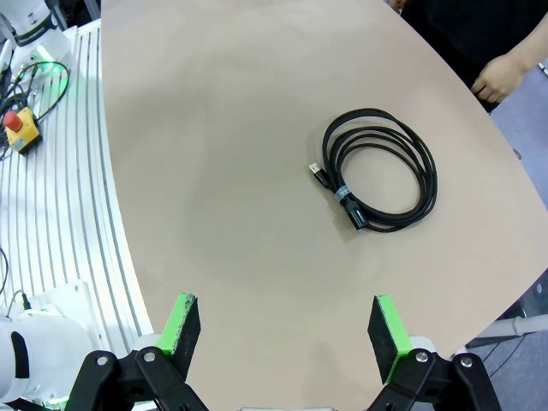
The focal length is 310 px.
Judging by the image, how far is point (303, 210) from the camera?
362mm

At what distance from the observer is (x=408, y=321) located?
317 millimetres

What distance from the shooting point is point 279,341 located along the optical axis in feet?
1.012

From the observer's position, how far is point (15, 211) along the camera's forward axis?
50.6 cm

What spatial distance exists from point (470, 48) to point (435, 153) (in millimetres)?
389

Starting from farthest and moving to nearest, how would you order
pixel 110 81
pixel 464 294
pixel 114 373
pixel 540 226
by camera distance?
pixel 110 81 → pixel 540 226 → pixel 464 294 → pixel 114 373

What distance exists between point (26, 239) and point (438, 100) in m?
0.813

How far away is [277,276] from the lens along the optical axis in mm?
334

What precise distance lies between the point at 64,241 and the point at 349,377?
1.732 feet

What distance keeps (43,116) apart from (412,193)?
32.26 inches

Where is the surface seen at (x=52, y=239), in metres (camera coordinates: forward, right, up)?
(0.486, -0.428, -0.052)

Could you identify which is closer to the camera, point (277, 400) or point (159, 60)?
point (277, 400)

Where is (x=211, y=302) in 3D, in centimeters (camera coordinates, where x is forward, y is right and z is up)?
(32.1, -6.8, -9.8)

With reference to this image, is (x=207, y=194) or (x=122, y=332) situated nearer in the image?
(x=207, y=194)

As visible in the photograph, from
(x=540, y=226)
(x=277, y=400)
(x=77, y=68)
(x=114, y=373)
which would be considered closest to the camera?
(x=114, y=373)

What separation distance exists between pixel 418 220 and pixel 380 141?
0.397 feet

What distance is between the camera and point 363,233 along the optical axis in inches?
13.93

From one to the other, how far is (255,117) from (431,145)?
257 millimetres

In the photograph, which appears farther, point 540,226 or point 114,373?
point 540,226

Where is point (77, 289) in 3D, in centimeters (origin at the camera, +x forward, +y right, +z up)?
(44.3, -33.8, -13.3)

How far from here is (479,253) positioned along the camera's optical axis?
0.347 m

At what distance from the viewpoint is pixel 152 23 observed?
19.53 inches

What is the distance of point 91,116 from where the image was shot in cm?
58.9
